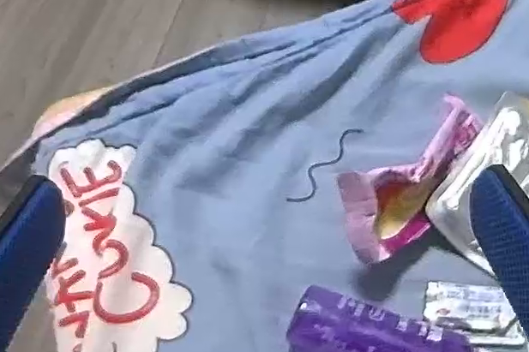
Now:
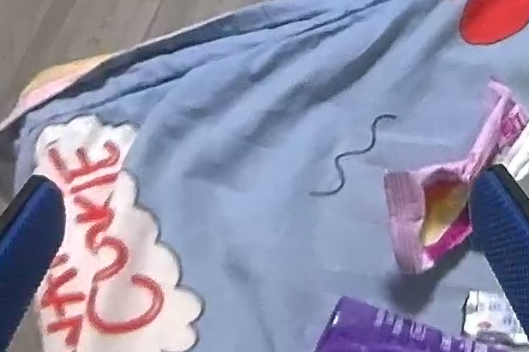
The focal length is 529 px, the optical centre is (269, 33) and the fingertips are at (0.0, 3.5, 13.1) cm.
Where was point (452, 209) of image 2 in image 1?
[407, 207]
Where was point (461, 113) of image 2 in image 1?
[423, 125]
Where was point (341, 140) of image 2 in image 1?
[313, 153]
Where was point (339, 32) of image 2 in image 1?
[309, 60]
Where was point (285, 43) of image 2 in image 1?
[261, 71]
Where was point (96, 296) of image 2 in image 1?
[101, 292]
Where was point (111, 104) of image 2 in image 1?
[112, 129]
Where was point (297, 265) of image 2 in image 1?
[274, 261]
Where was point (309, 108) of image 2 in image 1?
[284, 127]
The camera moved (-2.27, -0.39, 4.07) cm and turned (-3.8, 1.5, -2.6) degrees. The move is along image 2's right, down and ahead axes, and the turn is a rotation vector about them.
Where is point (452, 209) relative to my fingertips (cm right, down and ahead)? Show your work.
Match in image 1: (407, 207)
Lens distortion: too large to triangulate
Depth ≈ 21.9 cm
Right of the camera ≈ 8.2 cm
Down from the camera ≈ 8.0 cm
Offset = (right, down, depth) − fingertips = (8.2, 8.0, 21.9) − (0.0, 3.5, 13.1) = (8.2, 4.5, 8.8) cm
Between the fingers? no
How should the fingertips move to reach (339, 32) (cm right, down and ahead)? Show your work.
Match in image 1: (309, 60)
Lens distortion: small
Corrected for the turn = (309, 60) rotated by (3.8, -1.5, 2.6) degrees = (295, 26)
Parallax in x = 295 − 339 = -44 px
Pixels from centre = 295 − 269 = 26 px
Depth = (focal length × move right − pixels from centre × move ahead) ÷ parallax = (529 × (-2.27) − 26 × 4.07) ÷ (-44) = (-1200.83 − 105.82) ÷ (-44) = -1306.65 ÷ (-44) = 29.7 cm
Right of the camera = (x − centre x) × depth ÷ focal length = (339 − 269) × 29.7 ÷ 529 = 3.9 cm
Down from the camera = (y − centre y) × depth ÷ focal length = (32 − 33) × 29.7 ÷ 529 = -0.1 cm
Offset = (right, down, depth) − fingertips = (3.9, -0.1, 29.7) − (0.0, 3.5, 13.1) = (3.9, -3.6, 16.6) cm
Between the fingers? no
